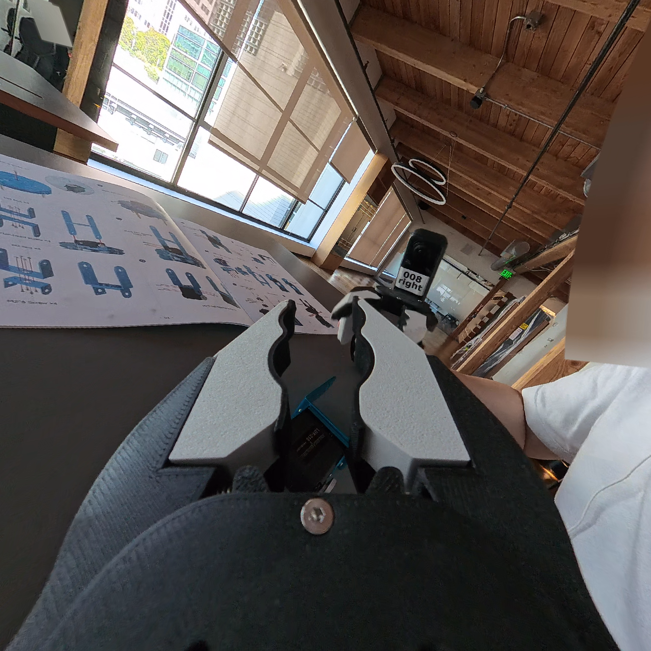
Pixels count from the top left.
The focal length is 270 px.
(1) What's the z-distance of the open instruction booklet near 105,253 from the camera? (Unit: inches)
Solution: around 9.7in
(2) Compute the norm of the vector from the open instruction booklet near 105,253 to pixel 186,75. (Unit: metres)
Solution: around 3.881m
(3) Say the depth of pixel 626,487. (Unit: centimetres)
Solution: around 21.0cm
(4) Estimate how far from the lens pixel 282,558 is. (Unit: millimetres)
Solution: around 45mm
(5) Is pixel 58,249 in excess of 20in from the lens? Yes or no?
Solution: no
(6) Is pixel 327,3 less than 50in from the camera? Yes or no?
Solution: no
